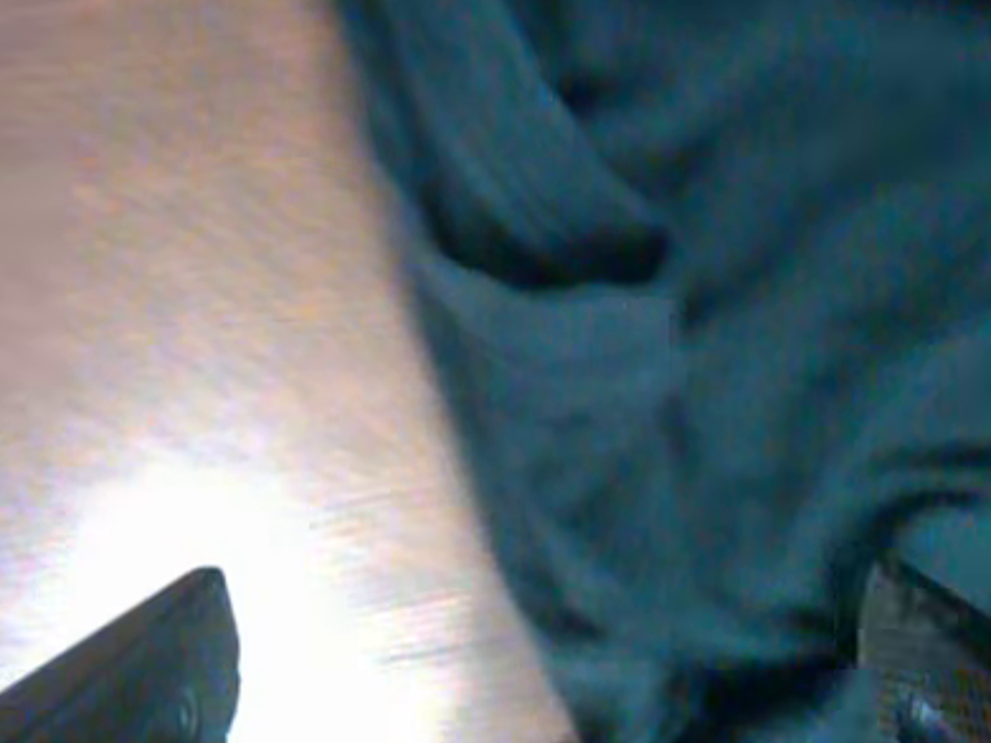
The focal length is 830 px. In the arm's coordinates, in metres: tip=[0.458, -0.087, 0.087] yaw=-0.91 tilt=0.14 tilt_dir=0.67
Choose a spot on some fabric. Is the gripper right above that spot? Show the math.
Fabric: pixel (883, 237)
Spot straight below the gripper: (552, 338)
Offset right in the picture ≈ 0.070 m
Offset up in the picture ≈ 0.024 m
Picture right, in the arm's axes = (cos(yaw), sin(yaw)) = (cos(-0.91), sin(-0.91)) = (0.614, -0.790)
Picture up, in the arm's axes = (-sin(yaw), cos(yaw)) = (0.790, 0.614)
Move = offset right × picture right + offset up × picture up = 0.070 × (0.614, -0.790) + 0.024 × (0.790, 0.614) = (0.062, -0.041) m
Target = tip + move = (0.458, -0.087) + (0.062, -0.041) = (0.520, -0.128) m
Length of the move = √(0.062² + (-0.041)²) = 0.074 m
Lined up (within 0.02 m)? 0.074 ≥ 0.02, so no
